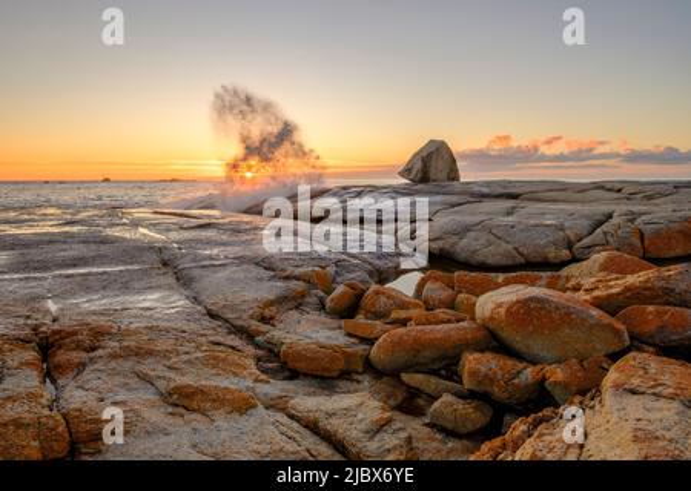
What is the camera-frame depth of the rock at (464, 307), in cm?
499.0
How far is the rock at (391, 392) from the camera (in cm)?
382.6
